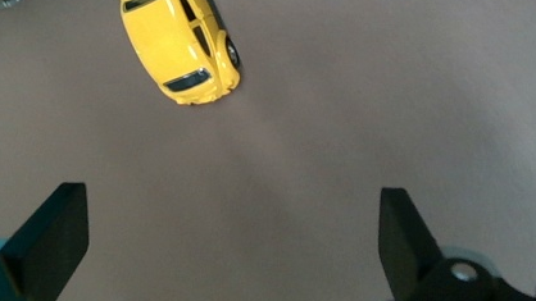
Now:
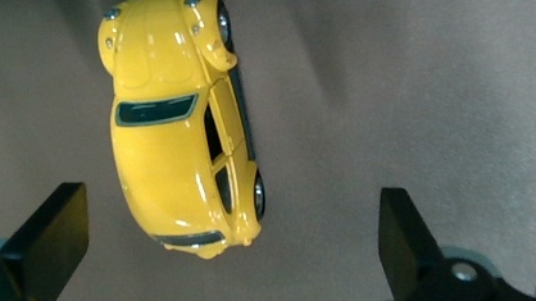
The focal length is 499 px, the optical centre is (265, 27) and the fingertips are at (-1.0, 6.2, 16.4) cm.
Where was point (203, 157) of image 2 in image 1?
[181, 16]
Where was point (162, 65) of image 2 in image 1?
out of view
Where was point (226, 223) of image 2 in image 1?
[208, 61]
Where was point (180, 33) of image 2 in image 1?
out of view
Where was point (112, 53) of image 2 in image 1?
out of view
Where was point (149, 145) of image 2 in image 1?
[145, 17]
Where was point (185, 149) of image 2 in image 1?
[168, 13]
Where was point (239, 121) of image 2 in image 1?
[205, 2]
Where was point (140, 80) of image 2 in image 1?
out of view
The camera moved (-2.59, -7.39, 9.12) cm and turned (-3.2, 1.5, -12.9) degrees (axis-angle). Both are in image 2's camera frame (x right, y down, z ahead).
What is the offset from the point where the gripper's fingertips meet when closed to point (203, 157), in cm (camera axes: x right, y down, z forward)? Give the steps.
Match in image 1: (181, 16)
Lens distortion: small
Without the rotation = (181, 16) rotated by (3.2, -1.5, 12.9) degrees = (175, -32)
Disparity in y = -32 − 157 = -189 px
Pixels from centre = -32 − 27 = -59 px
Depth = (focal length × move down − pixels from centre × move ahead) ÷ disparity = (499 × (-7.39) − (-59) × 9.12) ÷ (-189) = (-3687.61 − (-538.08)) ÷ (-189) = -3149.53 ÷ (-189) = 16.7 cm
Right of the camera = (x − centre x) × depth ÷ focal length = (203 − 265) × 16.7 ÷ 499 = -2.1 cm
Down from the camera = (y − centre y) × depth ÷ focal length = (157 − 27) × 16.7 ÷ 499 = 4.4 cm
Offset = (right, down, depth) − fingertips = (-2.1, 4.4, 16.7) − (-1.0, 6.2, 16.4) = (-1.1, -1.8, 0.3) cm
Between the fingers? no
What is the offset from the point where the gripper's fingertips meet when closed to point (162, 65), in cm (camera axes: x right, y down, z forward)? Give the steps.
Match in image 1: out of view, so can't triangulate
Estimated depth ≈ 17.5 cm
Right of the camera = (x − centre x) × depth ÷ focal length = (162 − 265) × 17.5 ÷ 499 = -3.6 cm
Down from the camera = (y − centre y) × depth ÷ focal length = (65 − 27) × 17.5 ÷ 499 = 1.3 cm
Offset = (right, down, depth) − fingertips = (-3.6, 1.3, 17.5) − (-1.0, 6.2, 16.4) = (-2.6, -4.9, 1.1) cm
Between the fingers? no
